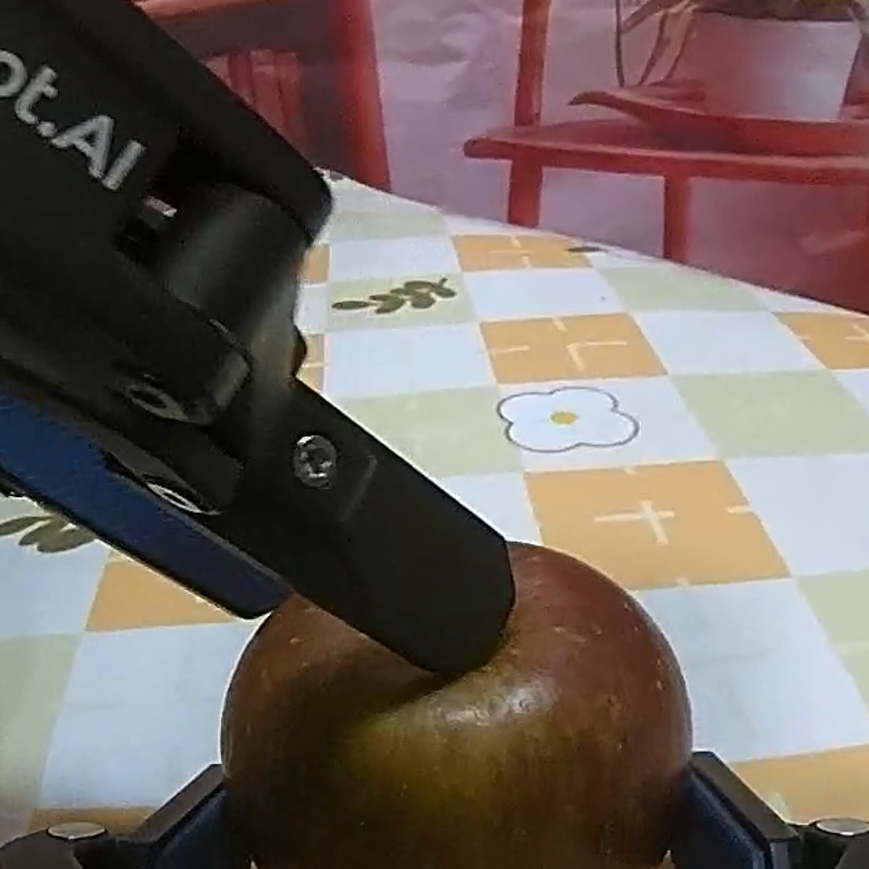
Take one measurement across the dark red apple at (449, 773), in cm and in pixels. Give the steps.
Actual size: about 5.8 cm
Edge pixels: (238, 826), (690, 714)
Size in pixels = sqrt((690 - 238)^2 + (826 - 714)^2) = 466 px
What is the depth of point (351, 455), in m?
0.104
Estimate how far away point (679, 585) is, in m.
0.233
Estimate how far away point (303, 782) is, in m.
0.115
